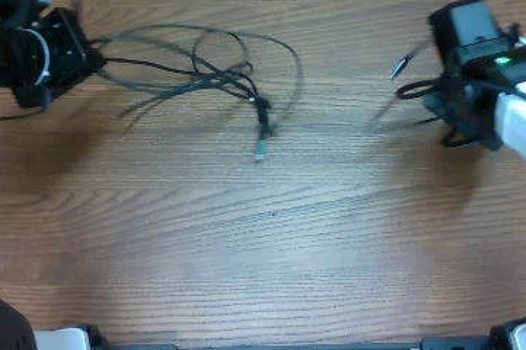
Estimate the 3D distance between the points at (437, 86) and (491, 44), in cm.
13.2
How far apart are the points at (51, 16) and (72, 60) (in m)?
0.052
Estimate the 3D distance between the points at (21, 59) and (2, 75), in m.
0.025
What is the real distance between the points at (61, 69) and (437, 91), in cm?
42.2
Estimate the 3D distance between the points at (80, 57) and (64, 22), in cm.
4.1
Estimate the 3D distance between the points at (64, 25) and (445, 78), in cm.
42.9
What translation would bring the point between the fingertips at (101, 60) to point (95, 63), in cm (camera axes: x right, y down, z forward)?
0.1, 0.5, -3.1
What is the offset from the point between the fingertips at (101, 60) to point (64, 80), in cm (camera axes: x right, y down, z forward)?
-1.8, 2.6, -8.1
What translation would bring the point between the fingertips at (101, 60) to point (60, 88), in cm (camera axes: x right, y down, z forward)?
-2.3, 3.3, -8.3
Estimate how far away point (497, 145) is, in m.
0.756
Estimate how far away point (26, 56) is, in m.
0.634
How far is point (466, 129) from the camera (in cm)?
76.6
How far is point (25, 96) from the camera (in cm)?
69.9
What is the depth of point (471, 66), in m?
0.607
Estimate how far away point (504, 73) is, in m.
0.582
